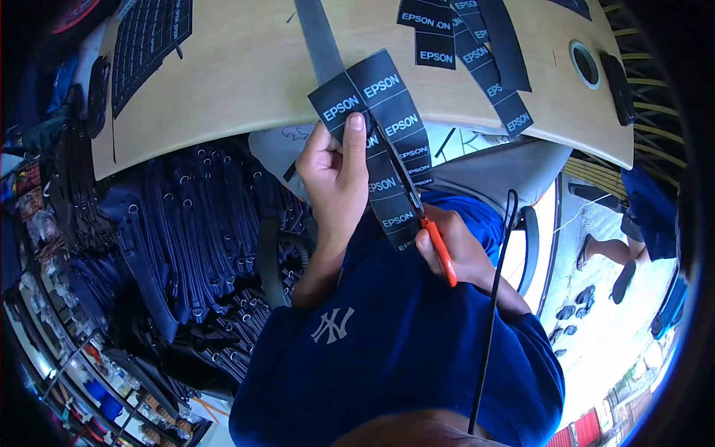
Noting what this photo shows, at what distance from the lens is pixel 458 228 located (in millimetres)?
229

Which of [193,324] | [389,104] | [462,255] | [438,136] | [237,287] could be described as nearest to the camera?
[389,104]

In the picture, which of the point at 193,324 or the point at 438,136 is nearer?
the point at 193,324

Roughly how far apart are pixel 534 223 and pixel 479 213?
155 mm

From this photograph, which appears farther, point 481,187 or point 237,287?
point 237,287

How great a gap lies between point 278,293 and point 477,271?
40.2cm

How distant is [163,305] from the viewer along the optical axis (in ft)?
1.285

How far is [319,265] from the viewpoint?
0.263 metres

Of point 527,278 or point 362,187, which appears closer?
point 362,187

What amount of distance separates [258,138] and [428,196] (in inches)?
15.62

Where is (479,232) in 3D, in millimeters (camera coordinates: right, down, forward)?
(255, 13, 379)

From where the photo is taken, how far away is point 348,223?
214mm

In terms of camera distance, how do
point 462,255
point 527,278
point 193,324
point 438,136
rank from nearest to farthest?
point 462,255 → point 527,278 → point 193,324 → point 438,136

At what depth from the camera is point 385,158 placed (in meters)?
0.190

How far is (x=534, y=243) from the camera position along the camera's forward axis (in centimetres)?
37.6

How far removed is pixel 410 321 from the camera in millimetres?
204

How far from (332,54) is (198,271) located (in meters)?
0.560

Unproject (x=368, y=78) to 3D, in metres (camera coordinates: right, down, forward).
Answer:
(0.020, -0.119, 0.157)

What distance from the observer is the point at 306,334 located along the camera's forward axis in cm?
23.5

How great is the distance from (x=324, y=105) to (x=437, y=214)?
6.22 inches

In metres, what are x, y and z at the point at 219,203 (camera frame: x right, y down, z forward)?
(-0.358, -0.062, 0.582)

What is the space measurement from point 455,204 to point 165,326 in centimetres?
73.6

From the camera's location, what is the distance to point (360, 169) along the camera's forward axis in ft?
0.627
